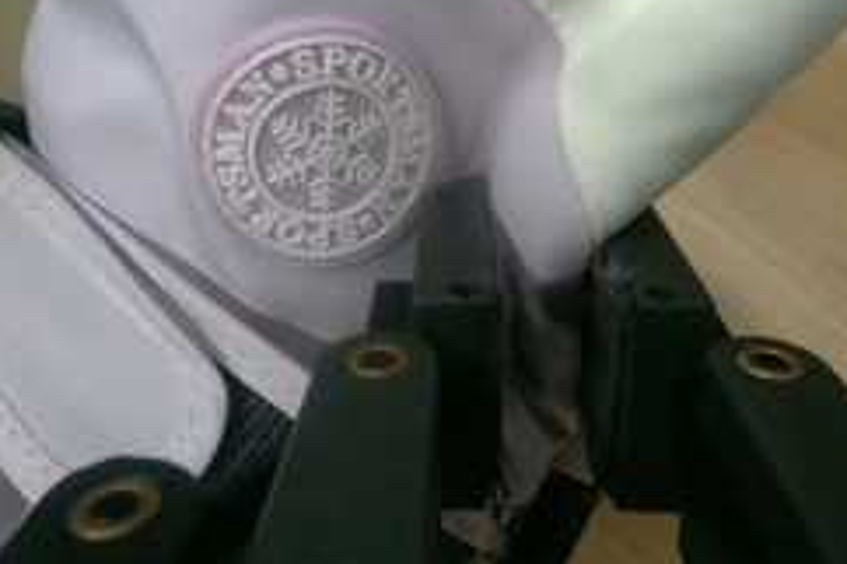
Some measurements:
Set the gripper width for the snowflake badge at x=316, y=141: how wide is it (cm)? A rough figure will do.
3 centimeters
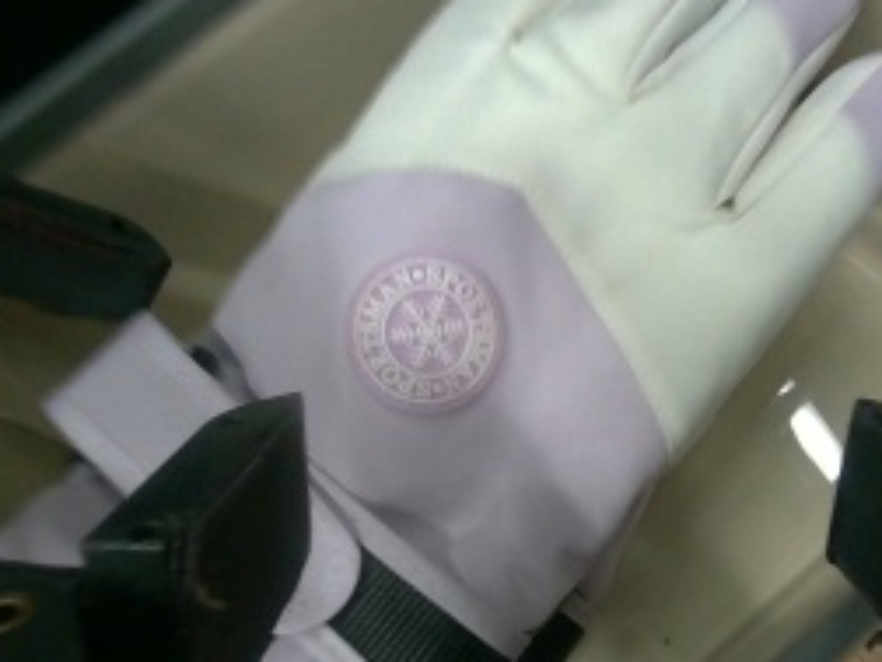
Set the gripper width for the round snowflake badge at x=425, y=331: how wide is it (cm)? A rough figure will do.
3 centimeters
